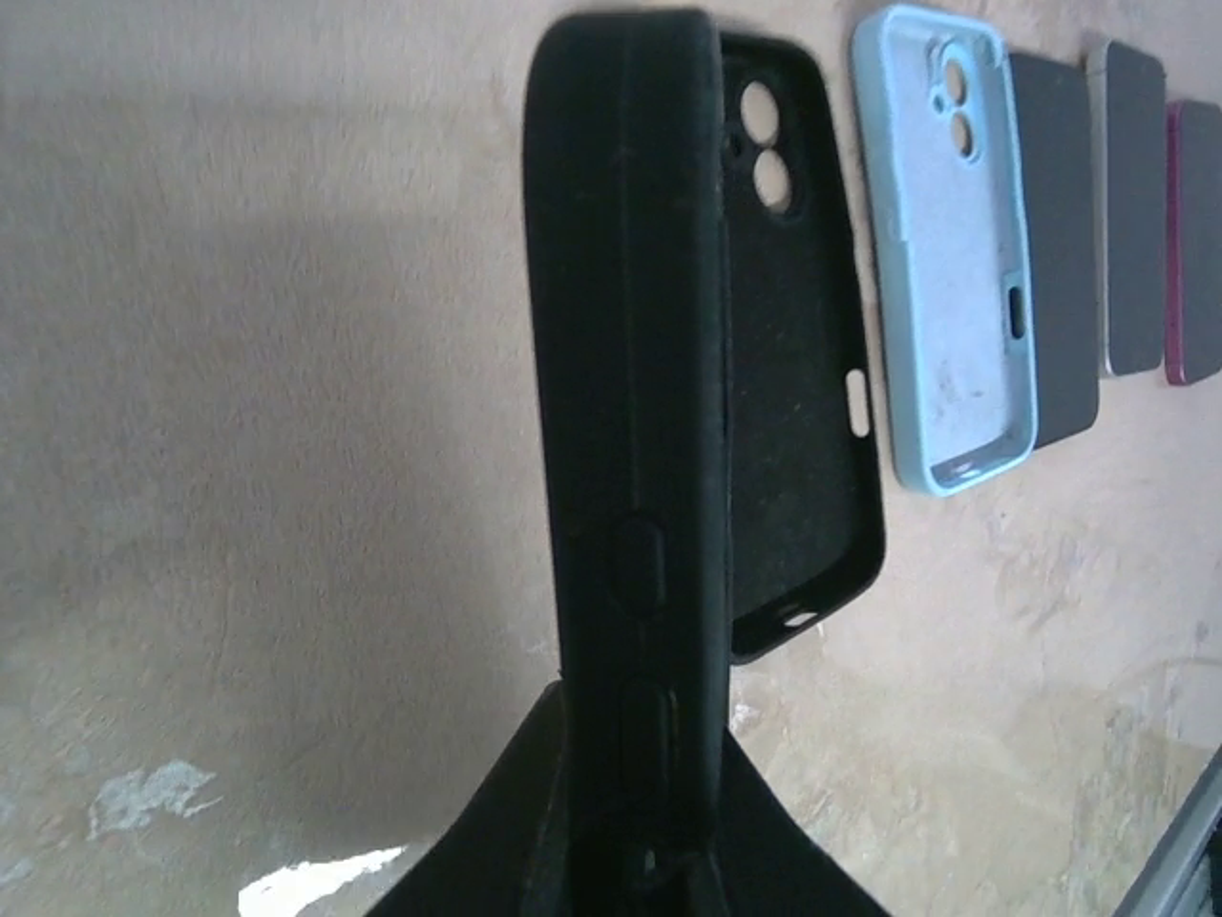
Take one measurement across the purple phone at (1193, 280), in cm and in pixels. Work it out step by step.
True span ≈ 14.5 cm
Edge pixels: (1193, 102), (1193, 383)
Apparent span = 383 - 102 = 281 px
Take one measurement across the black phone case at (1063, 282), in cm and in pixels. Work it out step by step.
True span ≈ 14.6 cm
Edge pixels: (1049, 59), (1073, 435)
Apparent span = √((1073 - 1049)² + (435 - 59)²) = 377 px
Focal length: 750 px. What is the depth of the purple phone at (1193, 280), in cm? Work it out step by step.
Depth = focal length × true span / apparent span = 750 × 14.5 / 281 = 38.7 cm
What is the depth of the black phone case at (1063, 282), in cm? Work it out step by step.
Depth = focal length × true span / apparent span = 750 × 14.6 / 377 = 29.0 cm
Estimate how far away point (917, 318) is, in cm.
22.9
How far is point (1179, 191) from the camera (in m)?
0.376
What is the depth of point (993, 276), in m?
0.268
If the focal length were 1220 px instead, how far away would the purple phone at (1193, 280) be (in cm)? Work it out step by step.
Depth = focal length × true span / apparent span = 1220 × 14.5 / 281 = 63.0 cm
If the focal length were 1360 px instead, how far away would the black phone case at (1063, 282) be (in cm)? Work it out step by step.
Depth = focal length × true span / apparent span = 1360 × 14.6 / 377 = 52.7 cm
